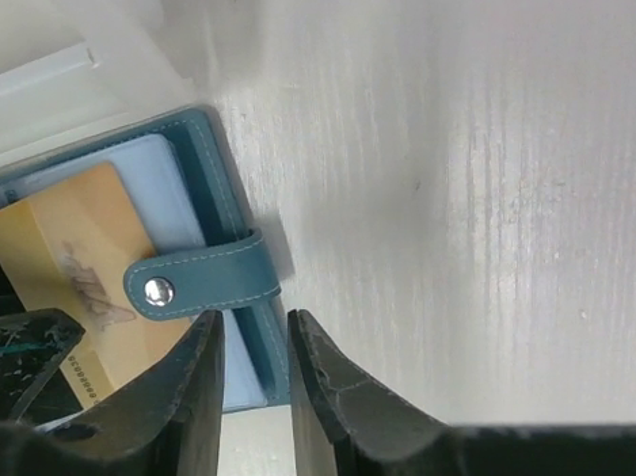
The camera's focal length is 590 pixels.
**Question:** my fingertips and the gold-tan card: how far apart? Give it in cm.
**Answer:** 7.8 centimeters

